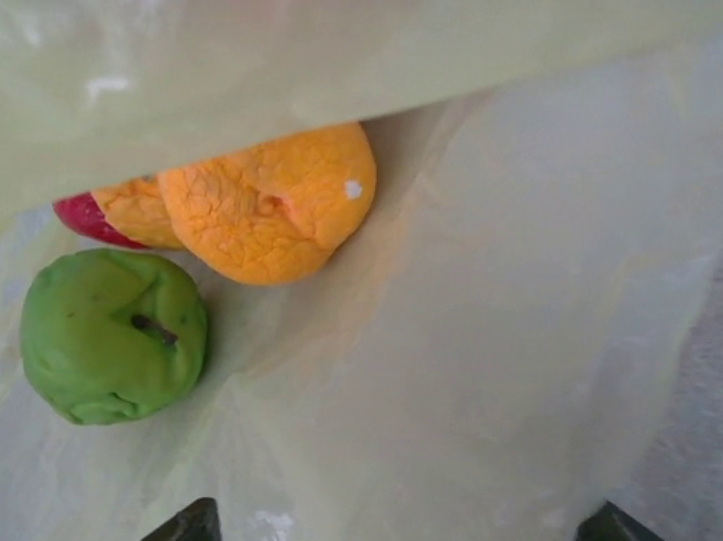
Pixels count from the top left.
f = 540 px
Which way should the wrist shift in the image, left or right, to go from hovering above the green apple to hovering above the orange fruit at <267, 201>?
Right.
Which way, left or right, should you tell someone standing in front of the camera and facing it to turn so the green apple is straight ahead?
Right.
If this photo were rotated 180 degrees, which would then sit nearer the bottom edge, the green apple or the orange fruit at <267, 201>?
The orange fruit.
